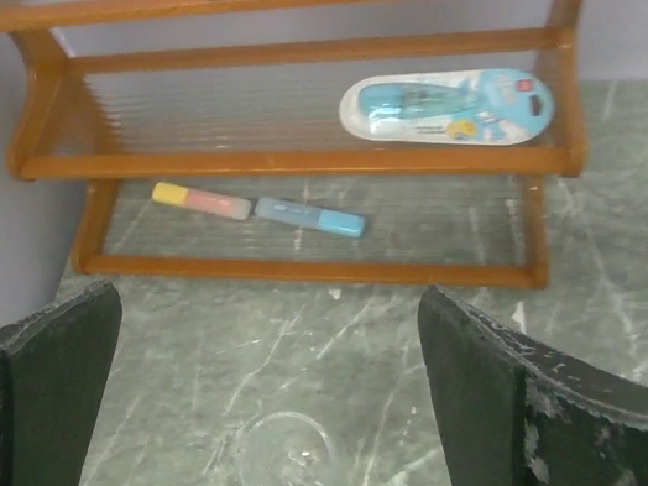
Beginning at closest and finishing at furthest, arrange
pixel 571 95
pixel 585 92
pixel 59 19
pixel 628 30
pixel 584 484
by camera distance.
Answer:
1. pixel 584 484
2. pixel 59 19
3. pixel 571 95
4. pixel 628 30
5. pixel 585 92

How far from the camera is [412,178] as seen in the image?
1.968ft

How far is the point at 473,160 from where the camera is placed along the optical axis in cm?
42.1

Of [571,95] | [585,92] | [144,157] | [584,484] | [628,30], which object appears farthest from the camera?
[585,92]

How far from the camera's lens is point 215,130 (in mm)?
485

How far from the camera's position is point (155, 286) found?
0.587 meters

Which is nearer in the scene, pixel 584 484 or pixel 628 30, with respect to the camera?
pixel 584 484

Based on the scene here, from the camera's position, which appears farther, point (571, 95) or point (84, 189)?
point (84, 189)

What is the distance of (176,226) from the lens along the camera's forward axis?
1.995ft

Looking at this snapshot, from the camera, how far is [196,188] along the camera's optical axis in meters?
0.605

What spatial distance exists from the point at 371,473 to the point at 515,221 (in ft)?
0.936

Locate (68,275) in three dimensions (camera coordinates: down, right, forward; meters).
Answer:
(0.038, -0.300, 0.607)

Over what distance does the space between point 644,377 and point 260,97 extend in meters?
0.423

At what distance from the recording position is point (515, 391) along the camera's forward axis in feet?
0.288

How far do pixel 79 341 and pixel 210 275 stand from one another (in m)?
0.455

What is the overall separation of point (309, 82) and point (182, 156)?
0.438 ft

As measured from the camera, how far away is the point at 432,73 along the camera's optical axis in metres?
0.460

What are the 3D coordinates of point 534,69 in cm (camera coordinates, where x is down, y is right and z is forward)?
(-14.3, 17.3, 44.5)

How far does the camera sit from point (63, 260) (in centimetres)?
63.1

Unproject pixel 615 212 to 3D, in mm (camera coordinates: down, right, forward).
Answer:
(-31, 293, 554)

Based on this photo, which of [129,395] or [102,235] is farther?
[102,235]

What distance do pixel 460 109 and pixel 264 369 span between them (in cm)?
30.4

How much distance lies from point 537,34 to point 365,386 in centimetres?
34.7
